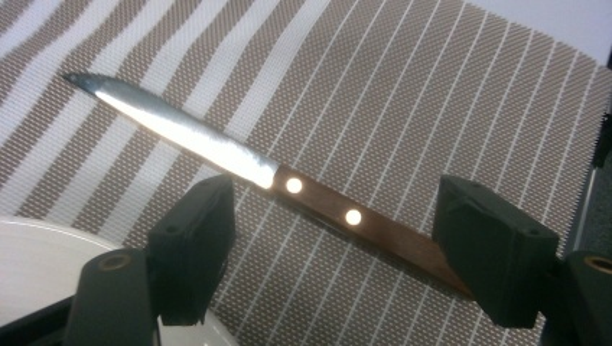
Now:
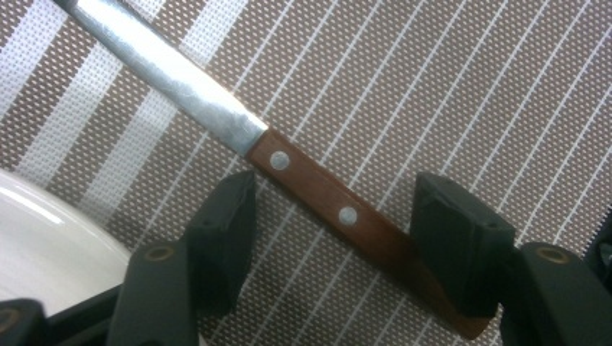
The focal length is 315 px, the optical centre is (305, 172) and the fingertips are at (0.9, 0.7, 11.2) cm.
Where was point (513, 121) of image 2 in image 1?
[480, 158]
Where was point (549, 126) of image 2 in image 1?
[508, 160]
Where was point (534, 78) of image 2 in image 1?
[489, 126]
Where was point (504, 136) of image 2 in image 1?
[475, 169]
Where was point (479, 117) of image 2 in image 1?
[454, 157]
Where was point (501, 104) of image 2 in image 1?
[468, 146]
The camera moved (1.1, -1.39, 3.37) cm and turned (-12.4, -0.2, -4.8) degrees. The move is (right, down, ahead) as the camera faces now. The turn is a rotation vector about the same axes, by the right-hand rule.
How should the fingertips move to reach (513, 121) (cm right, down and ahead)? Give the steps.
Same point in image 1: (480, 158)
Lens distortion: small
Corrected for the turn = (480, 158) rotated by (12.4, 0.2, 4.8) degrees = (490, 103)
Shift in x = 490 - 513 = -23 px
Pixels from centre = 490 - 305 = 185 px
Depth = (focal length * move right - pixels from centre * move ahead) / shift = (315 * 1.1 - 185 * 3.37) / (-23) = (346.5 - 623.45) / (-23) = -276.95 / (-23) = 12.0 cm
Right of the camera = (x - centre x) * depth / focal length = (513 - 305) * 12.0 / 315 = 7.9 cm
Down from the camera = (y - centre y) * depth / focal length = (121 - 172) * 12.0 / 315 = -1.9 cm
Offset = (right, down, depth) - fingertips = (7.9, -1.9, 12.0) - (0.9, 0.7, 11.2) = (7.0, -2.6, 0.8) cm
Would closing now pinch that exact spot? no
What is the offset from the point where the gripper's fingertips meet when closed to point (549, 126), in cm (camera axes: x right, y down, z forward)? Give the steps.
Same point in image 1: (508, 160)
Lens distortion: small
Corrected for the turn = (508, 160) rotated by (12.4, 0.2, 4.8) degrees = (518, 108)
Shift in x = 518 - 549 = -31 px
Pixels from centre = 518 - 305 = 213 px
Depth = (focal length * move right - pixels from centre * move ahead) / shift = (315 * 1.1 - 213 * 3.37) / (-31) = (346.5 - 717.81) / (-31) = -371.31 / (-31) = 12.0 cm
Right of the camera = (x - centre x) * depth / focal length = (549 - 305) * 12.0 / 315 = 9.3 cm
Down from the camera = (y - centre y) * depth / focal length = (126 - 172) * 12.0 / 315 = -1.8 cm
Offset = (right, down, depth) - fingertips = (9.3, -1.8, 12.0) - (0.9, 0.7, 11.2) = (8.4, -2.5, 0.8) cm
Would closing now pinch that exact spot? no
